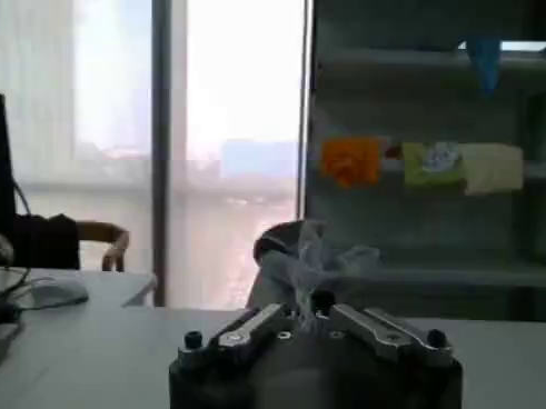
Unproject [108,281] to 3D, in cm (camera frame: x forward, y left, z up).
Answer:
(81.7, 36.5, -17.1)

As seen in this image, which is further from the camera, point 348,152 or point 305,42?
point 305,42

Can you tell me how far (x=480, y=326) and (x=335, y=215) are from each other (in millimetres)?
942

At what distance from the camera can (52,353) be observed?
0.514 meters

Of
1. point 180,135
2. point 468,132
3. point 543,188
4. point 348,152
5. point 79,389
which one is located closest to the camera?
point 79,389

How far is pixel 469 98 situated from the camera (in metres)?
1.501

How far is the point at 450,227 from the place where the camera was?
1536 millimetres

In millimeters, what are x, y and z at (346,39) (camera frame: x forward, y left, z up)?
(1514, -304, 683)

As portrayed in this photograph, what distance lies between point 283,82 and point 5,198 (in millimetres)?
1216

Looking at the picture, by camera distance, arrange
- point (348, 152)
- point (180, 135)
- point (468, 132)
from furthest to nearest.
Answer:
point (180, 135)
point (468, 132)
point (348, 152)

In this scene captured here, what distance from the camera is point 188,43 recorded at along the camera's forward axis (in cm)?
174.1

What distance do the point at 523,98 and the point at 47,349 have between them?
175.8 centimetres

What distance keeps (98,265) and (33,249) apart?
337mm

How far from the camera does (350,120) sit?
153.6 cm

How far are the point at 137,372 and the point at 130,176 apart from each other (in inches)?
59.47

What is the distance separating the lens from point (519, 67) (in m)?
1.145

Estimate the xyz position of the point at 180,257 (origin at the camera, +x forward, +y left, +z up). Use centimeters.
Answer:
(185.2, 46.3, -26.5)

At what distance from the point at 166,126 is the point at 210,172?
310mm

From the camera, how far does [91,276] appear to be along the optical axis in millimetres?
857

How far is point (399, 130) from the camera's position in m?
1.533

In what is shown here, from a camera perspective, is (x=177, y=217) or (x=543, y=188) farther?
(x=177, y=217)

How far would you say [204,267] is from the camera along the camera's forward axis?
6.057 ft

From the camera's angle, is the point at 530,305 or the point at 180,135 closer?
the point at 530,305
